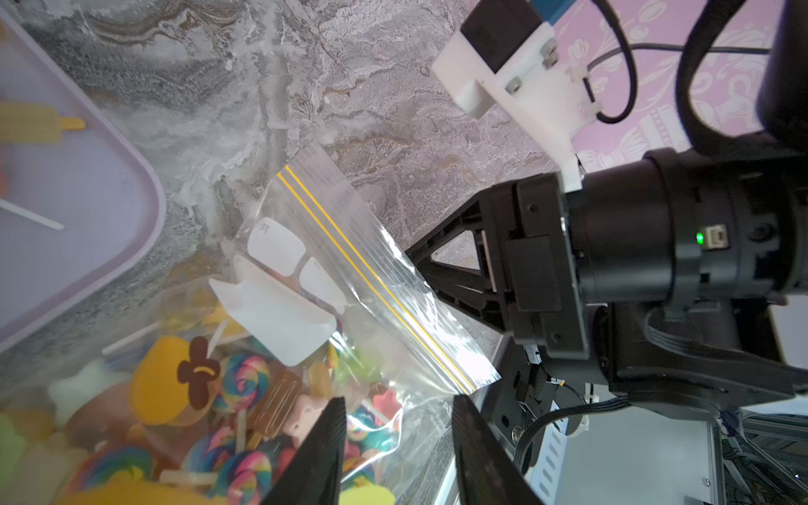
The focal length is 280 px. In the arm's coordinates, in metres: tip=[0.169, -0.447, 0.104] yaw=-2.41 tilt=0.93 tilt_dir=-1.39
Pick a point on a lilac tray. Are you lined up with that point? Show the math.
Lilac tray: at (85, 181)
Going straight down, the gripper lands at: (312, 378)
Gap right in the image ≈ -0.111 m
Gap up in the image ≈ 0.086 m
Image right, in the arm's axes = (cos(yaw), sin(yaw)) = (cos(-2.41), sin(-2.41)) = (-0.744, -0.668)
Image up, in the arm's axes = (-sin(yaw), cos(yaw)) = (0.668, -0.744)
Move = gap right · image right + gap up · image up = -0.111 · (-0.744, -0.668) + 0.086 · (0.668, -0.744) = (0.140, 0.010) m
Target = tip + move = (0.169, -0.447) + (0.140, 0.010) = (0.309, -0.437) m
Length of the move = √(0.140² + 0.010²) = 0.140 m
Lined up (within 0.02 m)? 0.140 ≥ 0.02, so no
